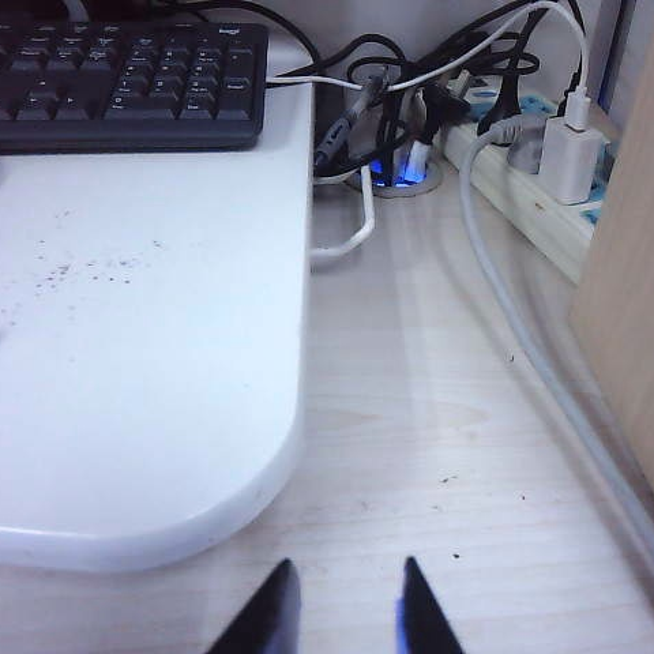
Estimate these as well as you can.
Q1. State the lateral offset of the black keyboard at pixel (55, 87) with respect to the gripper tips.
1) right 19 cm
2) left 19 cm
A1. 2) left 19 cm

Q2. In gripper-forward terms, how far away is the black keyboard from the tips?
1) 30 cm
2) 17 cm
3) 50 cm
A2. 1) 30 cm

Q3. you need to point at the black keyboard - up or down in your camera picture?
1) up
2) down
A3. 1) up

